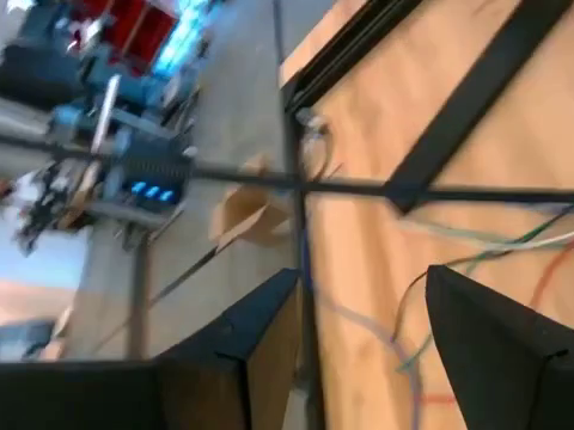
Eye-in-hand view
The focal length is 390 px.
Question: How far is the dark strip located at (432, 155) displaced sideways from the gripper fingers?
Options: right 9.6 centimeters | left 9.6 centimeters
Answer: right 9.6 centimeters

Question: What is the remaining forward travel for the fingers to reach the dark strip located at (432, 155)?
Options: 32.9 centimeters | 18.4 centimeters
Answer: 32.9 centimeters

